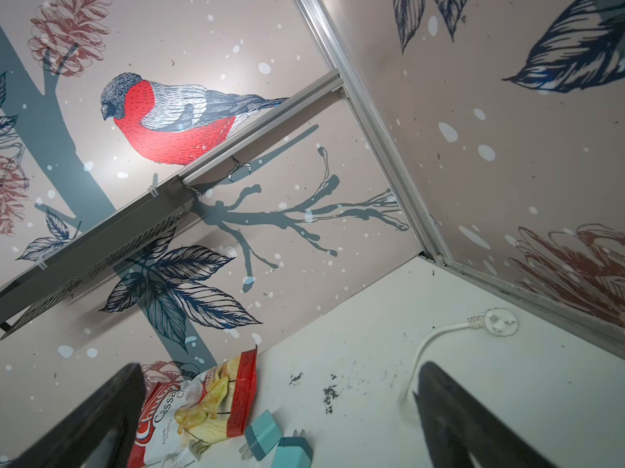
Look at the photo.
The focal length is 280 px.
Q: Does reaching the blue plug at (294, 450) mean moving the hand left or right?
A: Right.
Q: Quick one: in the hand's frame, is the blue plug at (294, 450) up or down from the tool line, and how far? Report lengths in inches.
A: Down: 11.9 inches.
